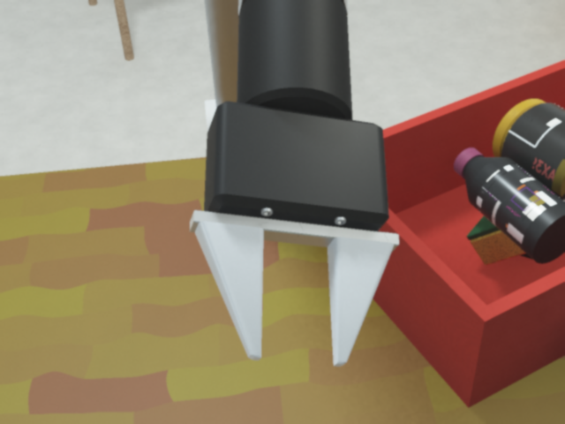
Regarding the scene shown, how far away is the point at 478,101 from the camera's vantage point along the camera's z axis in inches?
35.83

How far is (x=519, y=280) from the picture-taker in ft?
2.855

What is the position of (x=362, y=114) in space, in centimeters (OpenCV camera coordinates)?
(21.1, -25.8, 220.8)

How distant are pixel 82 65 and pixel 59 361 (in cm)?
176.0

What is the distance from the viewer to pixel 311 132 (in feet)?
1.267

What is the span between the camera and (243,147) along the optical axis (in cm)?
37.3

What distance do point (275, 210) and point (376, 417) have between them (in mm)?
441

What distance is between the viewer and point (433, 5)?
8.615 feet

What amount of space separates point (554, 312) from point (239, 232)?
0.458 meters

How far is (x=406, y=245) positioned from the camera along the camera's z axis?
0.753 metres

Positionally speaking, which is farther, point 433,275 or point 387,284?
point 387,284

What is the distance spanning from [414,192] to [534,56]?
1.605 meters

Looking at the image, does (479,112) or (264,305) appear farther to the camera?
(479,112)

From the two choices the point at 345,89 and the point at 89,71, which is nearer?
the point at 345,89

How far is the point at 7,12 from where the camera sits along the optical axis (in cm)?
269.8

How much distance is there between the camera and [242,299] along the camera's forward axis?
35.3cm

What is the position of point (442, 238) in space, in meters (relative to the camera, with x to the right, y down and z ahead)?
(0.176, 0.029, 0.921)

